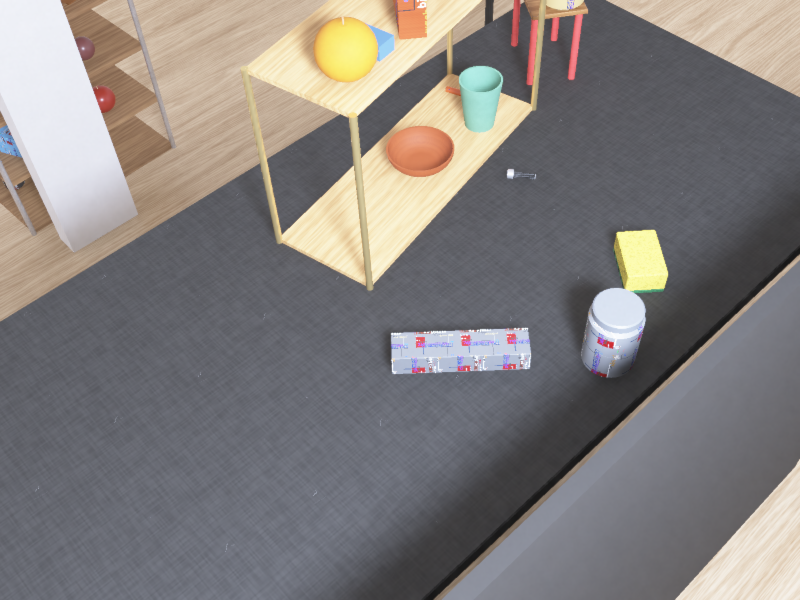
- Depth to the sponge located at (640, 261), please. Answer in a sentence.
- It's 1.33m away.
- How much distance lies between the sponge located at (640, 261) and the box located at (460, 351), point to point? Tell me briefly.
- Roughly 0.30m in a straight line.
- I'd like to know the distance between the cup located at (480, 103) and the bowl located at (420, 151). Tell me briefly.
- Straight line: 0.13m.
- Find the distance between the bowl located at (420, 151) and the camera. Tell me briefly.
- Somewhere near 1.54m.
